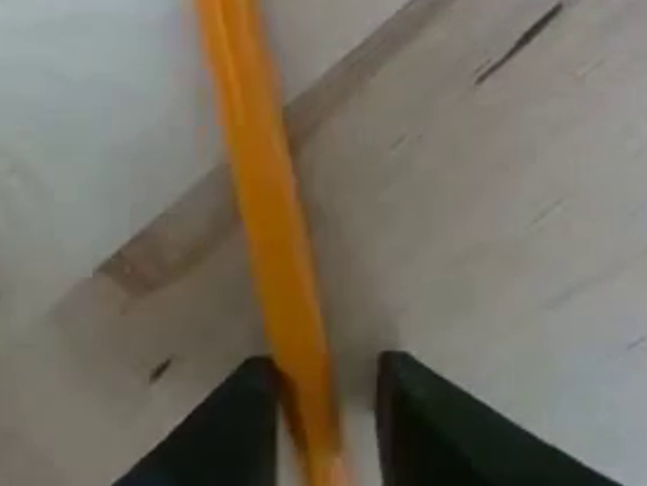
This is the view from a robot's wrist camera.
the pencil at (250, 178) camera depth: 9.5cm.
the point at (226, 164) distance to camera: 9.8cm.
the point at (122, 214) / the pencil at (250, 178) distance: 1.8cm.
depth at the point at (122, 214): 9.9cm.
measured depth of the point at (515, 470): 7.2cm.
